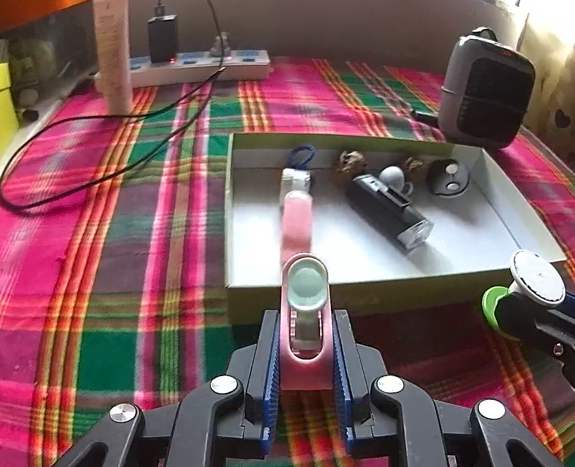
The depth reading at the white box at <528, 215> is 224 millimetres.
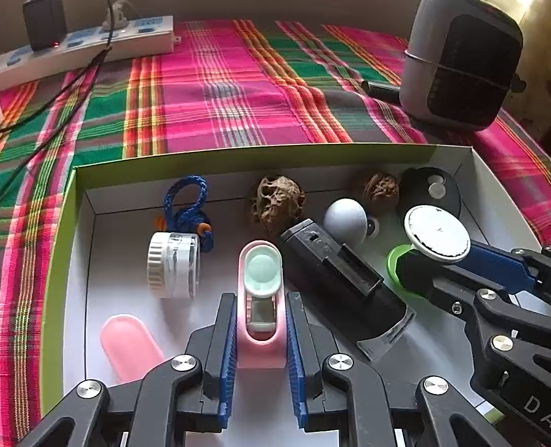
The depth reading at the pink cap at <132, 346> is 89 millimetres.
